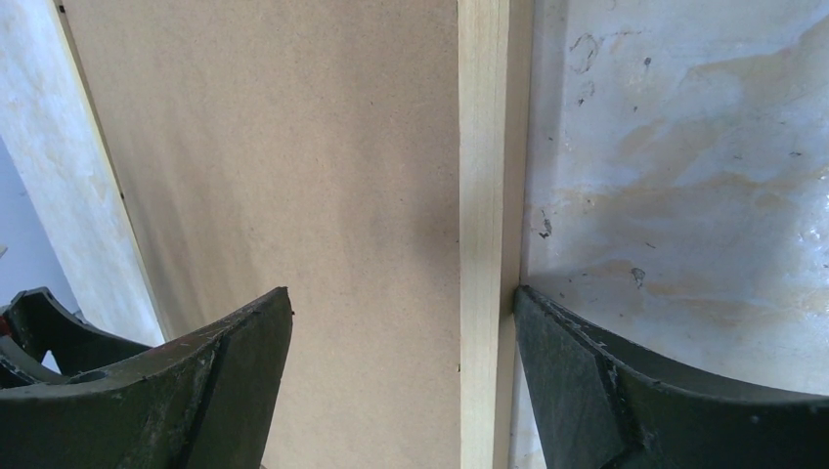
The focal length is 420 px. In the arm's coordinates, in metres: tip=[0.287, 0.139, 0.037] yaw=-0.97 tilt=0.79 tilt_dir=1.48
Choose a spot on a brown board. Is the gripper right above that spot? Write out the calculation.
Brown board: at (278, 103)
Spot straight below the gripper: (439, 272)
Error right in the image ≈ -0.089 m
Error up in the image ≈ 0.059 m
Image right, in the arm's axes = (cos(yaw), sin(yaw)) = (cos(-0.97), sin(-0.97)) = (0.565, -0.825)
Image up, in the arm's axes = (-sin(yaw), cos(yaw)) = (0.825, 0.565)
Move = error right × image right + error up × image up = -0.089 × (0.565, -0.825) + 0.059 × (0.825, 0.565) = (-0.002, 0.107) m
Target = tip + move = (0.287, 0.139) + (-0.002, 0.107) = (0.285, 0.246) m
Distance to move = √((-0.002)² + 0.107²) = 0.107 m
Lined up (within 0.02 m)? 0.107 ≥ 0.02, so no
